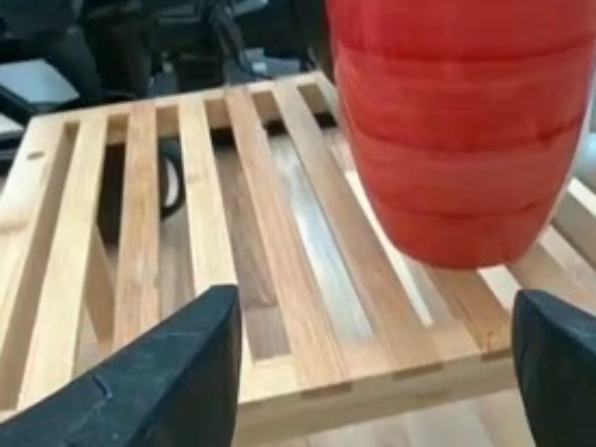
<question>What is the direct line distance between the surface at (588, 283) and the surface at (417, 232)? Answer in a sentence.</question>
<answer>The 3D distance between the surface at (588, 283) and the surface at (417, 232) comes to 2.8 inches.</answer>
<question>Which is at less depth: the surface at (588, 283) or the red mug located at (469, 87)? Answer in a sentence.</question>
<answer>Between the surface at (588, 283) and the red mug located at (469, 87), the one that comes first in depth is the red mug located at (469, 87).</answer>
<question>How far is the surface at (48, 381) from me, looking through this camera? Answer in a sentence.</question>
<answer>From the viewpoint of this photo, the surface at (48, 381) is 9.0 inches away.</answer>
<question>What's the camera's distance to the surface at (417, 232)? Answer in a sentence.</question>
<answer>Measured from the camera, the surface at (417, 232) is 9.4 inches away.</answer>
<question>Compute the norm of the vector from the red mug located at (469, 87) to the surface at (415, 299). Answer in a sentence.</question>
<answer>distance from the red mug located at (469, 87) to the surface at (415, 299) is roughly 3.3 inches</answer>
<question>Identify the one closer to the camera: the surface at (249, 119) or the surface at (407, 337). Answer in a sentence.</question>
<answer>In the depth comparison of the surface at (249, 119) and the surface at (407, 337), the closer one is the surface at (407, 337).</answer>
